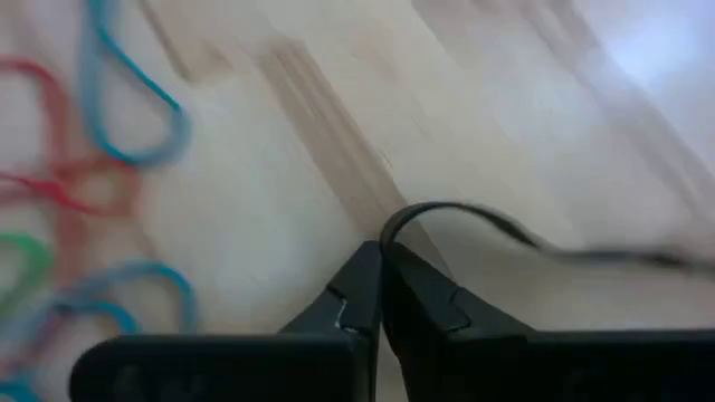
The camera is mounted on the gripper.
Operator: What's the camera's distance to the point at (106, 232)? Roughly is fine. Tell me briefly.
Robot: Close to 11 centimetres.
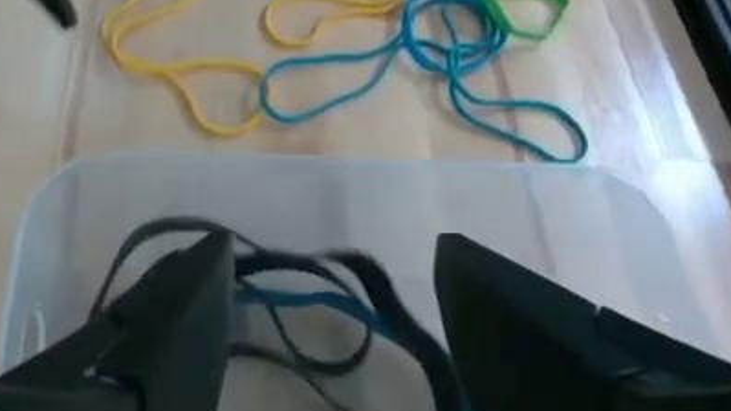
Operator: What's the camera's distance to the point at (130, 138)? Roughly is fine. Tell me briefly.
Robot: Close to 25 centimetres.
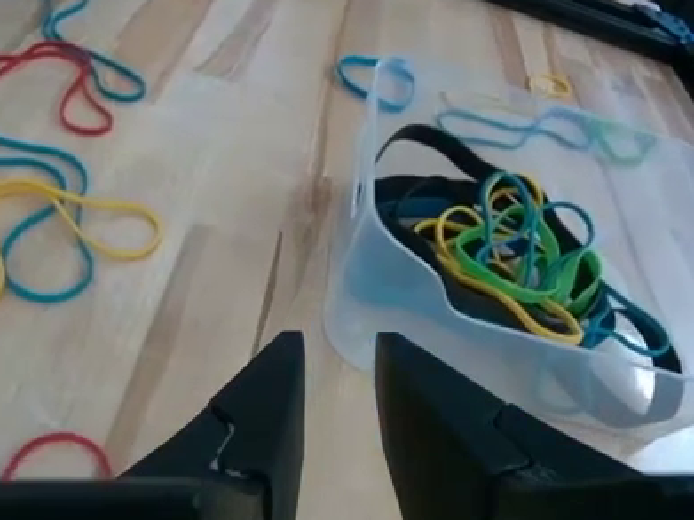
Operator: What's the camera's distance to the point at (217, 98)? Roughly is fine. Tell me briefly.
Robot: Close to 35 centimetres.
